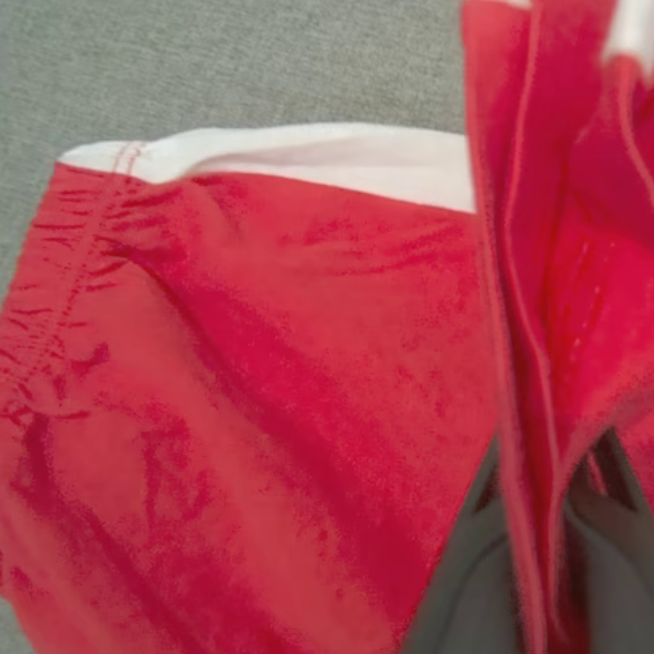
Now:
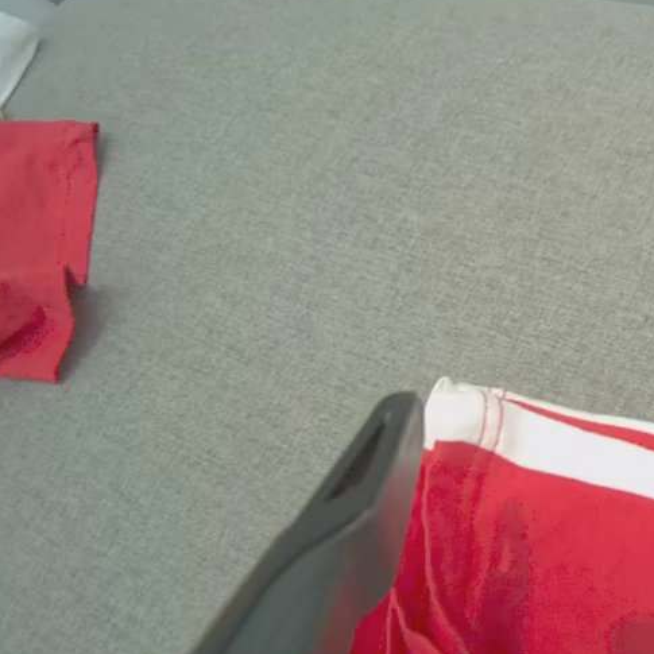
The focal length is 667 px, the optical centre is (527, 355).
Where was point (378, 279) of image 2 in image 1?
[4, 2]
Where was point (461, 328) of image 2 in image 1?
[103, 46]
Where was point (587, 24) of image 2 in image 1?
out of view
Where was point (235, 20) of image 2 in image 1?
out of view
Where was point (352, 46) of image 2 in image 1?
out of view
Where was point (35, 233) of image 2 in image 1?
out of view
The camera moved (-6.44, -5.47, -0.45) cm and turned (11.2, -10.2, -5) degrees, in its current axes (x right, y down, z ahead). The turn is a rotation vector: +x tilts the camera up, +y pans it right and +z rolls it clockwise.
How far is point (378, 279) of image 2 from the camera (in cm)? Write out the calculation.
Same point in image 1: (4, 2)
Lens distortion: too large to triangulate
Depth: about 26.8 cm
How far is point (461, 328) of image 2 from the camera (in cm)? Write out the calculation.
Same point in image 1: (103, 46)
Lens distortion: too large to triangulate
Depth: about 25.2 cm
